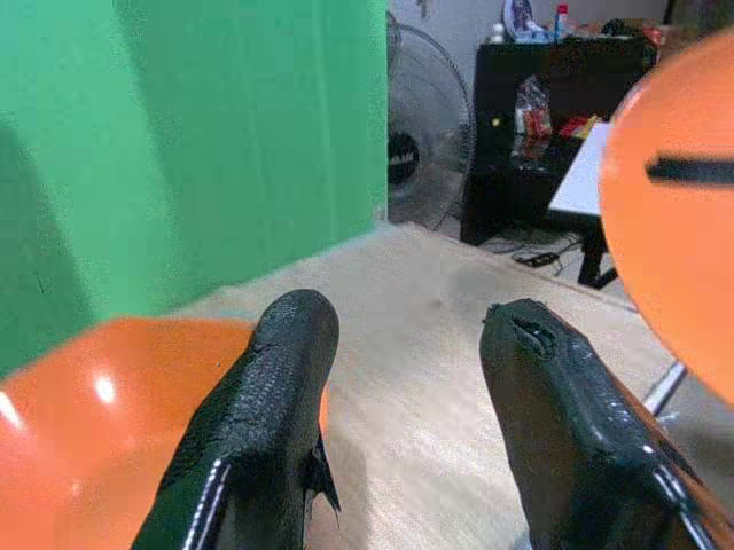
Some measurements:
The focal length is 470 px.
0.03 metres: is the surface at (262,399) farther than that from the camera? yes
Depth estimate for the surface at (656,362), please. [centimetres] 34.8 centimetres
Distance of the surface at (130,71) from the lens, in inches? 14.5 inches
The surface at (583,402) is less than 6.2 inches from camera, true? yes
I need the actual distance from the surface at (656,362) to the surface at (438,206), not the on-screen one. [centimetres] 66.7 centimetres
